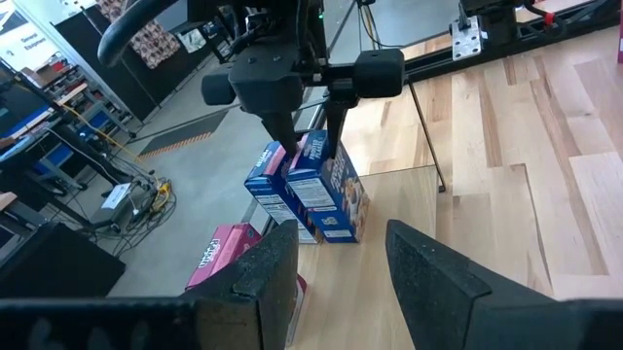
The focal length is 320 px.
(1) In the wrist view, how should the gripper be shifted to sit in line with the pink box seen at (235, 238) in metres?
Solution: 0.084 to the left, then 0.098 down
(2) How far does the hand have to reach forward to get level with the pink box seen at (235, 238) in metres? Number only.
Solution: 0.159
